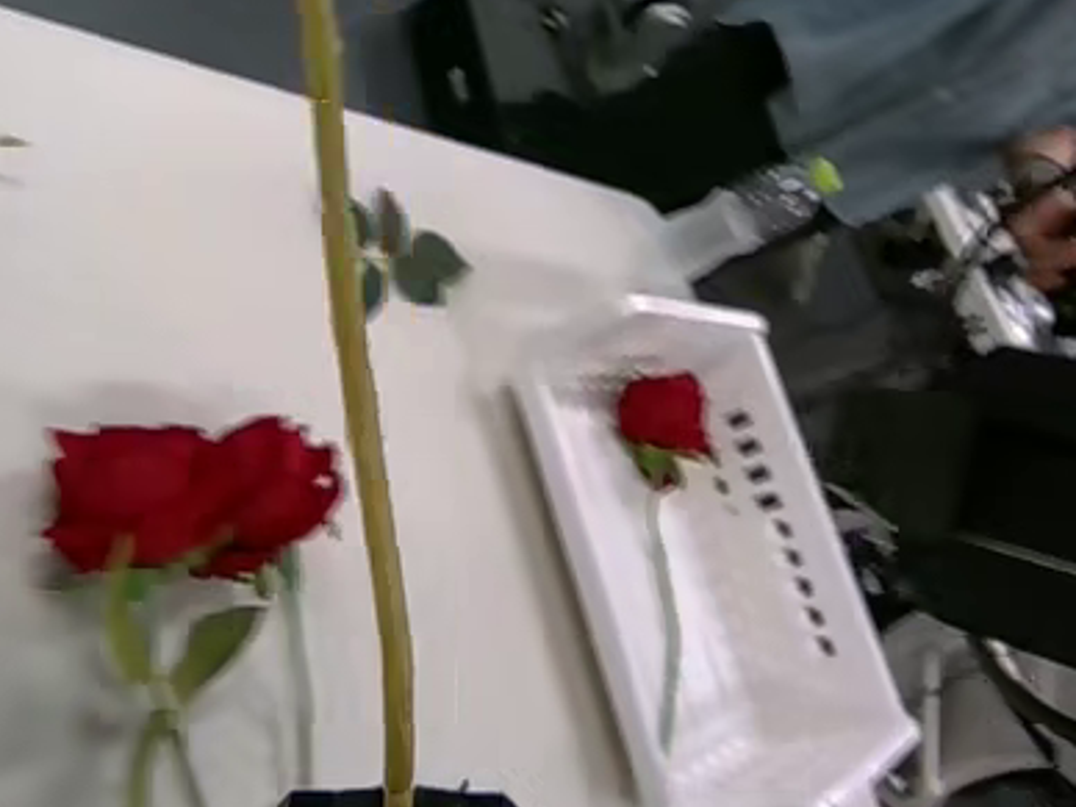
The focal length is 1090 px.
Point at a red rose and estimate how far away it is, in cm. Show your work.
Position in the image: (672, 420)
Endpoints: (621, 436), (706, 426)
Apparent span = √((706 - 621)² + (436 - 426)²) = 86 px
True span ≈ 7.0 cm
Distance = focal length × true span / apparent span = 1090 × 7.0 / 86 = 88.7 cm
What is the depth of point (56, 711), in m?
0.467
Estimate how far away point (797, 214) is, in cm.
106.7
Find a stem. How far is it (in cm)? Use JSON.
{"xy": [653, 497], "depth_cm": 91.7}
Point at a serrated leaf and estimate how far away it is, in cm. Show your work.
Position in the image: (209, 647)
Endpoints: (171, 684), (247, 608)
Apparent span = √((247 - 171)² + (684 - 608)²) = 107 px
True span ≈ 4.5 cm
Distance = focal length × true span / apparent span = 1090 × 4.5 / 107 = 45.8 cm
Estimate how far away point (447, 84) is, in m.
2.416
